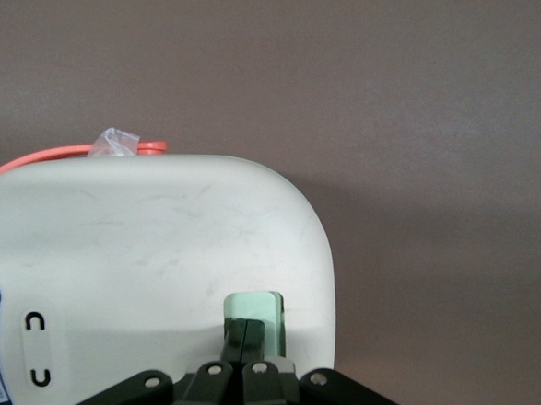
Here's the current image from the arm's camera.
point [421, 83] camera distance = 32.3 cm
point [528, 224] distance from the button near [257, 312] = 31.6 cm
viewer distance to the button near [257, 312] = 15.1 cm
estimated depth of point [12, 215] = 14.7 cm
